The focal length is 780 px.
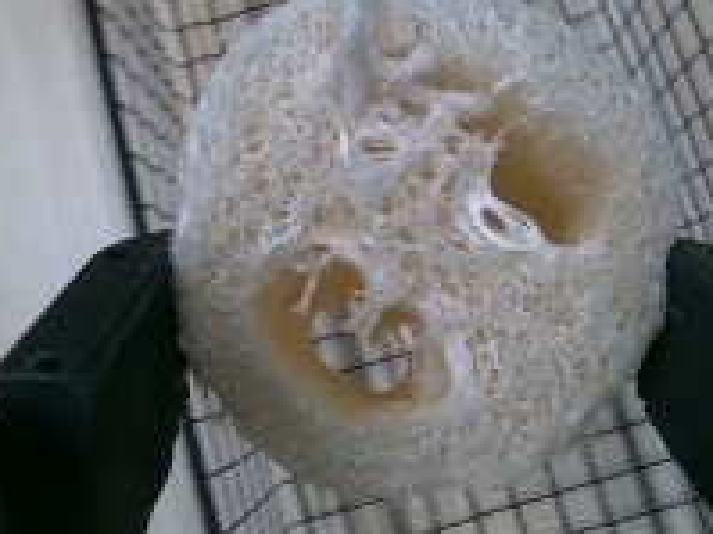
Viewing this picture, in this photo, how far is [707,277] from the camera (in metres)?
0.081

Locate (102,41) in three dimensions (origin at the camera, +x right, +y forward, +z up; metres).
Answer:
(-0.063, 0.187, 0.056)

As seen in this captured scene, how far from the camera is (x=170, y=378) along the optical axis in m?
0.086

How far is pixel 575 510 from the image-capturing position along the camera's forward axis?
0.797 ft

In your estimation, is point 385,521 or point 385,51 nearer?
point 385,51

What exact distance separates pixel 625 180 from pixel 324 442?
39 mm

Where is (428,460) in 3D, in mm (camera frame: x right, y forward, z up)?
(7, 78, -19)

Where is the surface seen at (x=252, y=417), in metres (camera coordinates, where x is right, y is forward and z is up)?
(-0.011, 0.081, -0.015)

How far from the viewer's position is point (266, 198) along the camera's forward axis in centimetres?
7.4

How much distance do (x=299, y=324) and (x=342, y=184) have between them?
15 mm

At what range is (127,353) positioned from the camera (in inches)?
2.92

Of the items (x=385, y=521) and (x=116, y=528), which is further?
(x=385, y=521)

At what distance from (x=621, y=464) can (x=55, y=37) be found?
0.785ft

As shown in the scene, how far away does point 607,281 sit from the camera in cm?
7.6

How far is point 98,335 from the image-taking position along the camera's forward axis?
0.235ft

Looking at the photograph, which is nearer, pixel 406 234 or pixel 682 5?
pixel 406 234

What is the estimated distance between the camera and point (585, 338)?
7.6cm

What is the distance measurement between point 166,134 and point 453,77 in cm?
20.9

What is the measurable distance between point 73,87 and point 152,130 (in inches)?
1.34

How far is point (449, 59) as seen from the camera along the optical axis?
0.237 feet
